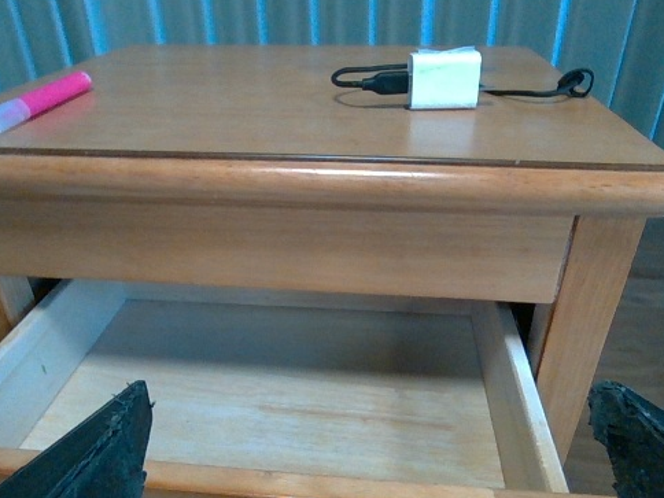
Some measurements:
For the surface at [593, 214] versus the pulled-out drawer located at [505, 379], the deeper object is the pulled-out drawer located at [505, 379].
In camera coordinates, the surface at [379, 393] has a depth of 421 mm.
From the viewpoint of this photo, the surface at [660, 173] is 290 mm away.
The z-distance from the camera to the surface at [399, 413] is 403 mm.
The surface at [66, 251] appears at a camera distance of 352 mm.
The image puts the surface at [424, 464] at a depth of 362 mm.
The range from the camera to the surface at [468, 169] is 295 mm.
